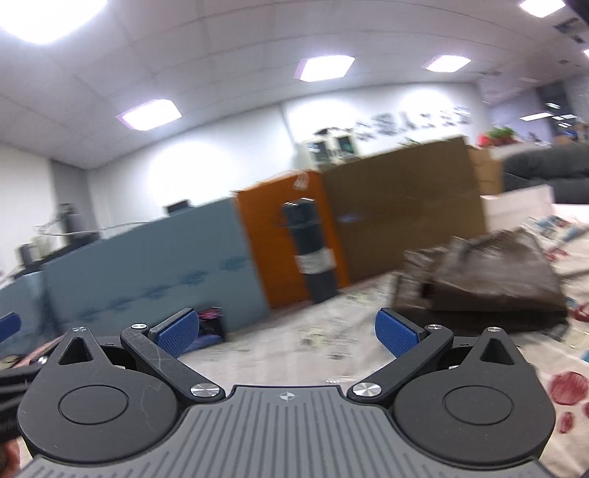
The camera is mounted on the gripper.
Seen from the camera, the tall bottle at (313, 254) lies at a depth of 47 centimeters.
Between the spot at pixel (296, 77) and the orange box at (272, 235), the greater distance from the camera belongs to the spot at pixel (296, 77).
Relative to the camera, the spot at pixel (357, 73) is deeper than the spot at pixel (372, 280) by 279 centimeters.
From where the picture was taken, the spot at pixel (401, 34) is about 234 centimeters away.
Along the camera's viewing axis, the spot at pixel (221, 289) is 48 centimeters out.
